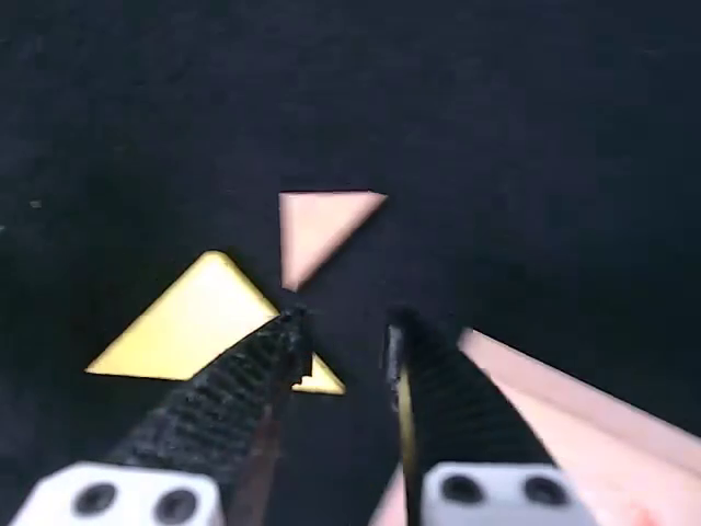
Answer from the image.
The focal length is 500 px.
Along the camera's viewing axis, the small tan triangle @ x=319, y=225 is 19 cm out.
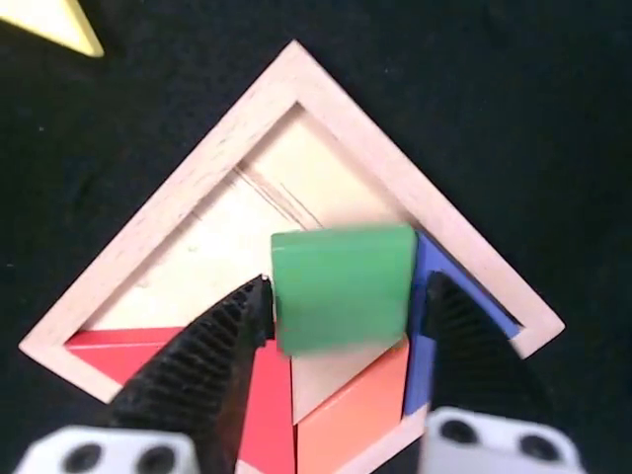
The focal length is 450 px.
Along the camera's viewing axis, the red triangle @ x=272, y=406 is 15 cm out.
